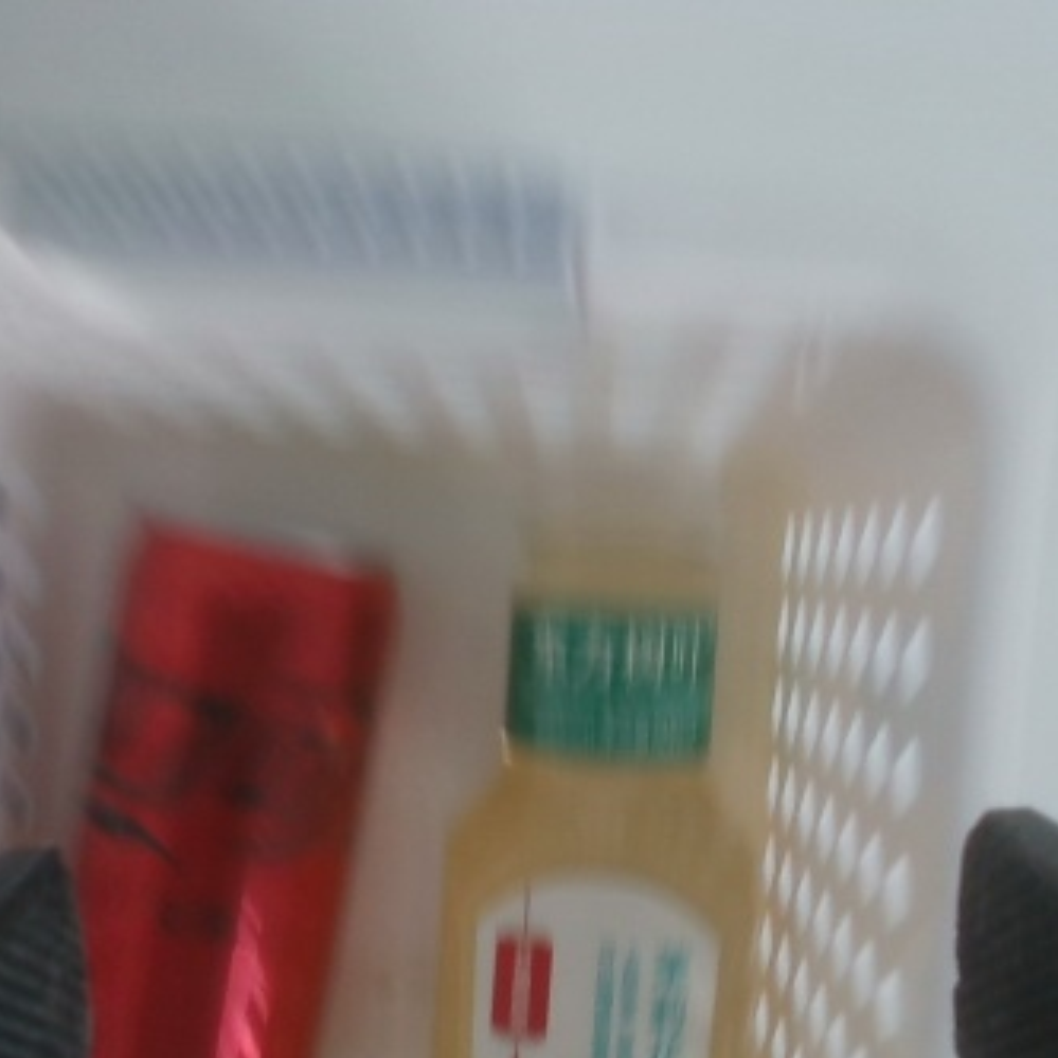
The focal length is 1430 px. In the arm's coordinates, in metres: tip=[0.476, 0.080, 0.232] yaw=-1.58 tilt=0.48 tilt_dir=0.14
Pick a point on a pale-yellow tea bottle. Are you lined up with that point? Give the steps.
Pale-yellow tea bottle: pixel (602, 907)
Spot straight below the gripper: (596, 785)
Offset right in the image ≈ 0.001 m
Offset up in the image ≈ -0.016 m
Image right, in the arm's axes = (cos(yaw), sin(yaw)) = (cos(-1.58), sin(-1.58)) = (-0.009, -1.000)
Image up, in the arm's axes = (-sin(yaw), cos(yaw)) = (1.000, -0.009)
Move = offset right · image right + offset up · image up = 0.001 · (-0.009, -1.000) + (-0.016) · (1.000, -0.009) = (-0.016, -0.001) m
New position = tip + move = (0.476, 0.080) + (-0.016, -0.001) = (0.460, 0.079) m
Distance to move = √((-0.016)² + (-0.001)²) = 0.016 m
Lined up (within 0.02 m)? 0.016 < 0.02, so yes
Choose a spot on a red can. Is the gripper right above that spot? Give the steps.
Red can: pixel (217, 830)
Spot straight below the gripper: (596, 785)
Offset right in the image ≈ -0.068 m
Offset up in the image ≈ -0.002 m
Image right, in the arm's axes = (cos(yaw), sin(yaw)) = (cos(-1.58), sin(-1.58)) = (-0.009, -1.000)
Image up, in the arm's axes = (-sin(yaw), cos(yaw)) = (1.000, -0.009)
Move = offset right · image right + offset up · image up = -0.068 · (-0.009, -1.000) + (-0.002) · (1.000, -0.009) = (-0.001, 0.068) m
New position = tip + move = (0.476, 0.080) + (-0.001, 0.068) = (0.475, 0.148) m
Distance to move = √((-0.001)² + 0.068²) = 0.068 m
Lined up (within 0.02 m)? 0.068 ≥ 0.02, so no
